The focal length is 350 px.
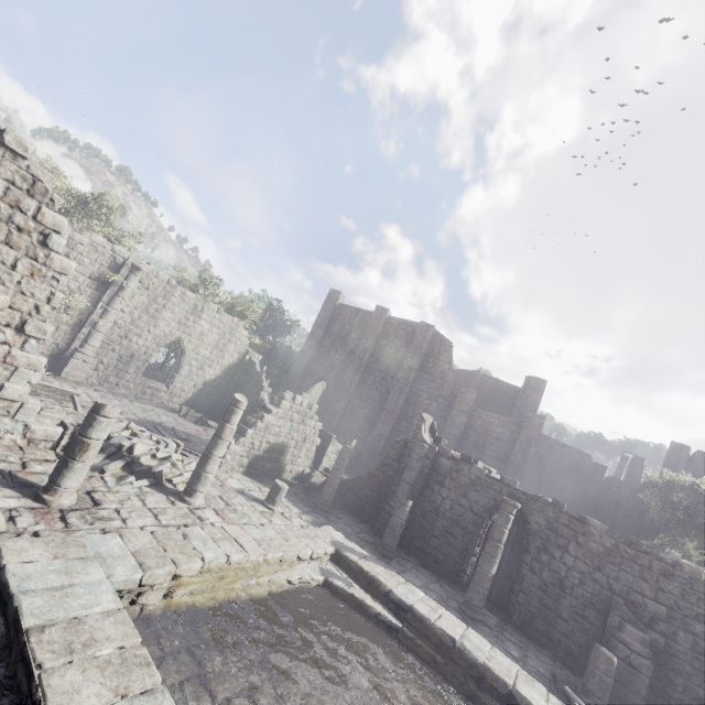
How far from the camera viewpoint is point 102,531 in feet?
24.0

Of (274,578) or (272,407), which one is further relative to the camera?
(272,407)

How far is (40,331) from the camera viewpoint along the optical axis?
877cm

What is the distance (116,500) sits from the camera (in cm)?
867

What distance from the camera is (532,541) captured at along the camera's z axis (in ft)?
44.7

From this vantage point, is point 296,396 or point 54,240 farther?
point 296,396

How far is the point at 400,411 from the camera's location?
28906 mm

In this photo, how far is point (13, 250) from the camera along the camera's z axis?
26.6 ft

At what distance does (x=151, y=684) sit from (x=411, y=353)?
2665 cm

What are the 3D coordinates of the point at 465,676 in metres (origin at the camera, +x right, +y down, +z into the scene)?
(2.71, 7.79, 8.46)

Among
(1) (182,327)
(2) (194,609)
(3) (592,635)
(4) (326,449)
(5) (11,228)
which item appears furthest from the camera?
(1) (182,327)

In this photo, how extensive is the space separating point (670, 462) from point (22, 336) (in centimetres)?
4189

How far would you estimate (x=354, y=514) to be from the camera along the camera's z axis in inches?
676

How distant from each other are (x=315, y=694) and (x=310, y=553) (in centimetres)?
414

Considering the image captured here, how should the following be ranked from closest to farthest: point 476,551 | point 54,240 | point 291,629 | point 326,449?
point 291,629, point 54,240, point 476,551, point 326,449

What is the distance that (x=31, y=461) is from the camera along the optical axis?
872 centimetres

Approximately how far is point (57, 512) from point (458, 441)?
24.7 meters

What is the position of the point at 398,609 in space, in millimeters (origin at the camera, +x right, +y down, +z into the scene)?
(1269, 7137, 9781)

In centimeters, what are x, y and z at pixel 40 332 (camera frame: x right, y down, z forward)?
(-778, -51, 878)

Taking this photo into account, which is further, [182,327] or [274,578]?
[182,327]

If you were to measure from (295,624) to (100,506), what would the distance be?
518cm

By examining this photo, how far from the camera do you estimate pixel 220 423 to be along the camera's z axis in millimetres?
10633

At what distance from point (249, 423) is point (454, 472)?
9390mm
